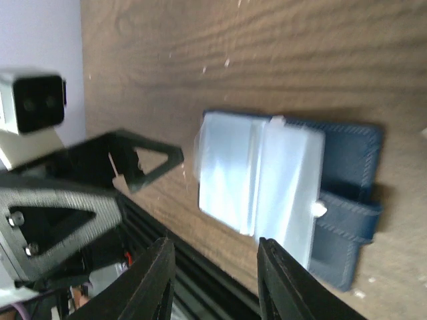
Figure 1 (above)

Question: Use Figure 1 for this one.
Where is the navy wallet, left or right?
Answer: right

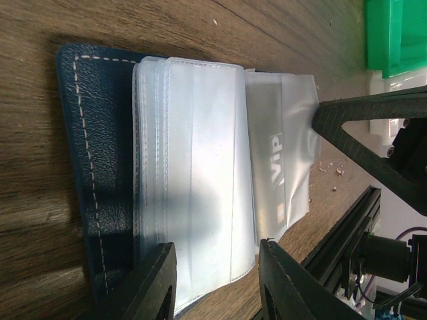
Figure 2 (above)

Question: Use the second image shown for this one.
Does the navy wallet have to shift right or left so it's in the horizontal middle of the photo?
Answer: right

